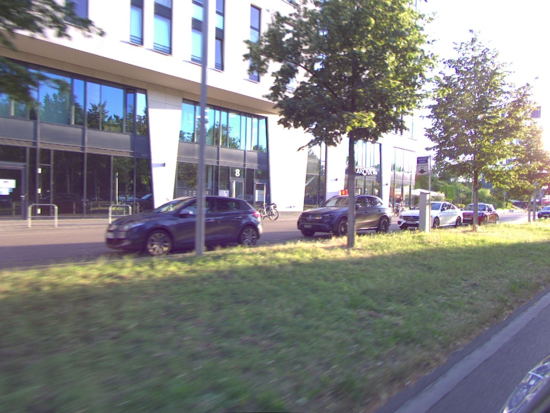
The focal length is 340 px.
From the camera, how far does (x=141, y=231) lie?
7557mm

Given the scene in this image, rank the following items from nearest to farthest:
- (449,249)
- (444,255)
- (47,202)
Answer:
(444,255)
(449,249)
(47,202)

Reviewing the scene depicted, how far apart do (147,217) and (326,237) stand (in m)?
6.76

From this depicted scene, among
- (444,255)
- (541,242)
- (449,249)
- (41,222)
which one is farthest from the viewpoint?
(41,222)

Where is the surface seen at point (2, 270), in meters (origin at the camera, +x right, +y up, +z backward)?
(-4.40, -0.99, -5.39)

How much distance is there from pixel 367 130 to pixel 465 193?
1833 inches

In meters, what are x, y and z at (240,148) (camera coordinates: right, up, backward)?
(-2.34, 3.77, -23.13)

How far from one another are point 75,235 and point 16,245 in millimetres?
2148

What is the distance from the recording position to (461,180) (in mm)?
64378

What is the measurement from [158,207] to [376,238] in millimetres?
6697

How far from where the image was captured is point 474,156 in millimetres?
15796

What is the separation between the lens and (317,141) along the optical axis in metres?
9.16

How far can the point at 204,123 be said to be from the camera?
7.08m

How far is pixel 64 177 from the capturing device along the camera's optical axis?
1617 cm

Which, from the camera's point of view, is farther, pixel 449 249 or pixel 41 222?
pixel 41 222

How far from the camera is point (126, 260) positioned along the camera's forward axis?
6.30 metres

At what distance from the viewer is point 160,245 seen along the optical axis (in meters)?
7.84

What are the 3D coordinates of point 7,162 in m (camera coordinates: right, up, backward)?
(-11.73, 1.86, -14.62)

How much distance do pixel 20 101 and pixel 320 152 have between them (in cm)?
2447

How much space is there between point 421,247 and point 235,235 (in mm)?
5013

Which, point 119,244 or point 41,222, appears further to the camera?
point 41,222

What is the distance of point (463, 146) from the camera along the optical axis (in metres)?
16.6

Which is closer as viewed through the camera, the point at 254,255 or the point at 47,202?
the point at 254,255
